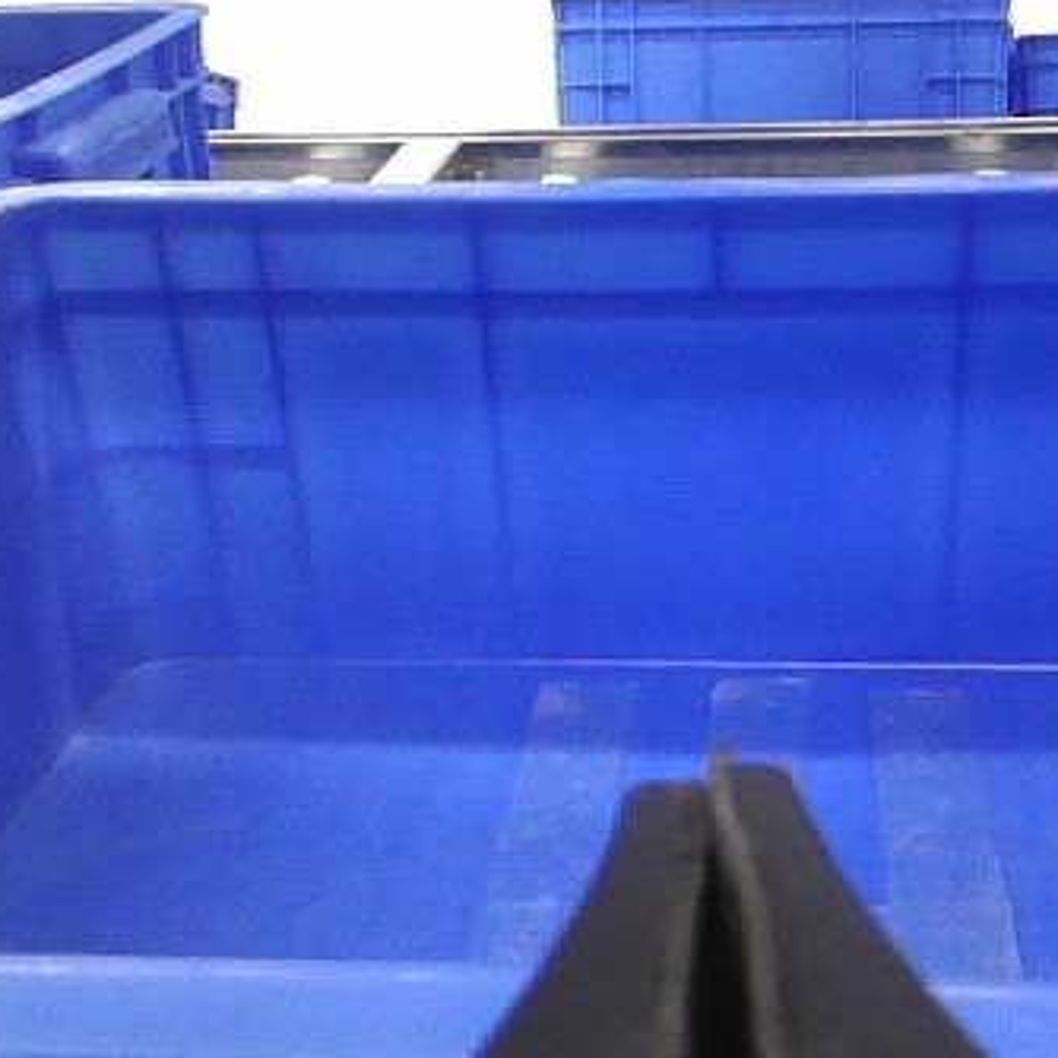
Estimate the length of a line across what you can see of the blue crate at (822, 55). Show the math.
Real span ≈ 42.1 cm
Opposite edges: (560, 61), (1006, 50)
Span in pixels = √((1006 − 560)² + (61 − 50)²) = 446 px
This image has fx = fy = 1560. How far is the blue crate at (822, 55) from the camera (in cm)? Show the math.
Depth = focal length × real span ÷ span in pixels = 1560 × 42.1 ÷ 446 = 147.3 cm
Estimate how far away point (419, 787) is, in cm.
45.5
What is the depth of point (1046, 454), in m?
0.46
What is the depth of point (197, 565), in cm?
50.0
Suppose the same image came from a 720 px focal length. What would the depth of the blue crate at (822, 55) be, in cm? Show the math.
Depth = focal length × real span ÷ span in pixels = 720 × 42.1 ÷ 446 = 68.0 cm
